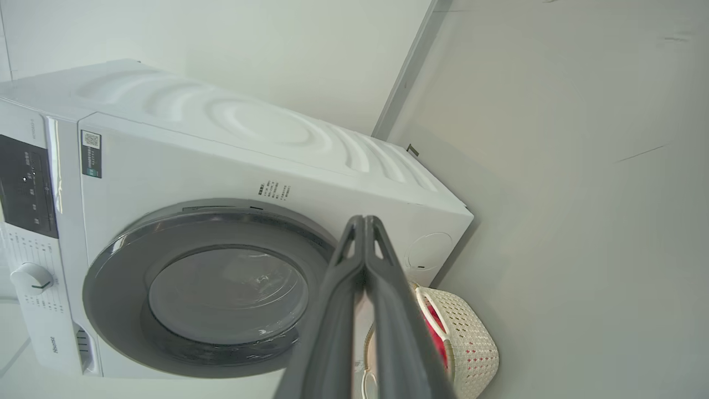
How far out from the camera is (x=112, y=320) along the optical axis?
1.447ft

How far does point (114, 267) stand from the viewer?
1.282 ft

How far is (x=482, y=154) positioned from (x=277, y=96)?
644mm

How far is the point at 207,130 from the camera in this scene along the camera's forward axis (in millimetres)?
422

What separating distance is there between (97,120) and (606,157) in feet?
2.41

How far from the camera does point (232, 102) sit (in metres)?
0.57

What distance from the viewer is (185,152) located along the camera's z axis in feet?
1.21

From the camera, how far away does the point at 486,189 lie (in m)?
0.63

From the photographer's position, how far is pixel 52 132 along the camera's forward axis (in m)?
0.32

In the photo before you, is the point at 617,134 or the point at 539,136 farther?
the point at 539,136

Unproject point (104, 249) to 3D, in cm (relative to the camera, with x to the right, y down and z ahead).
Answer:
(-36.4, 4.7, 38.7)

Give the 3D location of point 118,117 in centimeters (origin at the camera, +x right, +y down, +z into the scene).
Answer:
(-31.6, -13.4, 35.7)

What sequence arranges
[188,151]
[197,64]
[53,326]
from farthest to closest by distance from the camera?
[197,64], [53,326], [188,151]

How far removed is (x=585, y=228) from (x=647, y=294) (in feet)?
0.41

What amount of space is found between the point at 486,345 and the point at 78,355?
2.596 feet

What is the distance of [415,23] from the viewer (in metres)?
0.83

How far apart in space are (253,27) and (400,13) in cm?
43.4

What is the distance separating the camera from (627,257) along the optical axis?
0.36 meters

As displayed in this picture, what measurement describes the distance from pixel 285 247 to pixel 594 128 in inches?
21.99

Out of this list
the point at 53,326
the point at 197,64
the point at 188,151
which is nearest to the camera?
the point at 188,151

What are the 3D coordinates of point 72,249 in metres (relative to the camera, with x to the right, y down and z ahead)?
(-0.427, 0.049, 0.396)

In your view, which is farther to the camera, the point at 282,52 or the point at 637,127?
the point at 282,52

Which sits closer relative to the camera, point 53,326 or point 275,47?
point 53,326
